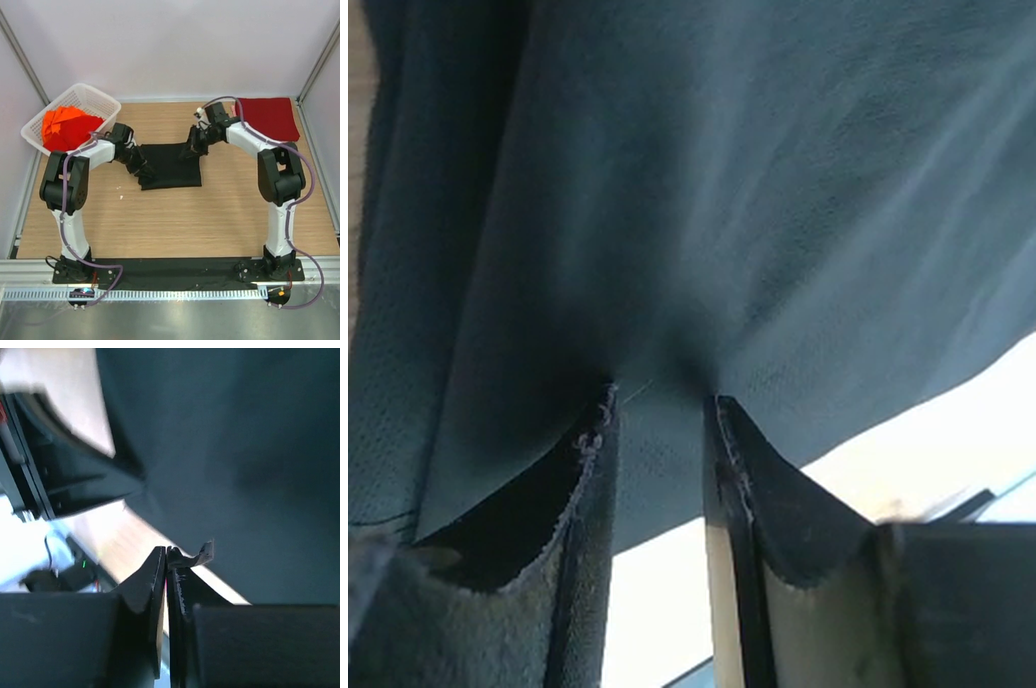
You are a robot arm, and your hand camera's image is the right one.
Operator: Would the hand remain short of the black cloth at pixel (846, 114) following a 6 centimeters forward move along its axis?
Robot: No
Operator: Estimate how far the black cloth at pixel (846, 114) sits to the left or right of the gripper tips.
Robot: 3.3 centimeters to the right
